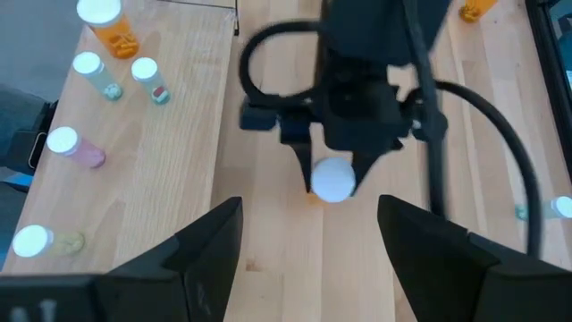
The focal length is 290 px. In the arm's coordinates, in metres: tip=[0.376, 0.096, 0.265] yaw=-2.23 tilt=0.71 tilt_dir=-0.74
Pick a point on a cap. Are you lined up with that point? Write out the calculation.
Cap: at (332, 173)
Where the gripper would land if lowered straight down: (279, 247)
Offset right in the picture ≈ 0.047 m
Offset up in the picture ≈ 0.064 m
Picture right, in the arm's axes = (cos(yaw), sin(yaw)) = (cos(-2.23), sin(-2.23)) = (-0.612, -0.790)
Picture up, in the arm's axes = (-sin(yaw), cos(yaw)) = (0.790, -0.612)
Move = offset right · picture right + offset up · picture up = 0.047 · (-0.612, -0.790) + 0.064 · (0.790, -0.612) = (0.022, -0.076) m
New position = tip + move = (0.376, 0.096) + (0.022, -0.076) = (0.398, 0.020) m
Length of the move = √(0.022² + (-0.076)²) = 0.079 m
Lined up (within 0.02 m)? 0.079 ≥ 0.02, so no
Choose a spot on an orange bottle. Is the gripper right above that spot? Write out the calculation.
Orange bottle: at (118, 37)
Where the gripper would land if lowered straight down: (279, 247)
Offset right in the picture ≈ -0.201 m
Offset up in the picture ≈ 0.233 m
Picture right, in the arm's axes = (cos(yaw), sin(yaw)) = (cos(-2.23), sin(-2.23)) = (-0.612, -0.790)
Picture up, in the arm's axes = (-sin(yaw), cos(yaw)) = (0.790, -0.612)
Move = offset right · picture right + offset up · picture up = -0.201 · (-0.612, -0.790) + 0.233 · (0.790, -0.612) = (0.307, 0.016) m
New position = tip + move = (0.376, 0.096) + (0.307, 0.016) = (0.683, 0.112) m
Length of the move = √(0.307² + 0.016²) = 0.307 m
Lined up (within 0.02 m)? 0.307 ≥ 0.02, so no
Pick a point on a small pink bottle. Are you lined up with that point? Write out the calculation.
Small pink bottle: at (66, 143)
Where the gripper would land if lowered straight down: (279, 247)
Offset right in the picture ≈ -0.209 m
Offset up in the picture ≈ 0.086 m
Picture right, in the arm's axes = (cos(yaw), sin(yaw)) = (cos(-2.23), sin(-2.23)) = (-0.612, -0.790)
Picture up, in the arm's axes = (-sin(yaw), cos(yaw)) = (0.790, -0.612)
Move = offset right · picture right + offset up · picture up = -0.209 · (-0.612, -0.790) + 0.086 · (0.790, -0.612) = (0.196, 0.112) m
New position = tip + move = (0.376, 0.096) + (0.196, 0.112) = (0.572, 0.208) m
Length of the move = √(0.196² + 0.112²) = 0.226 m
Lined up (within 0.02 m)? 0.226 ≥ 0.02, so no
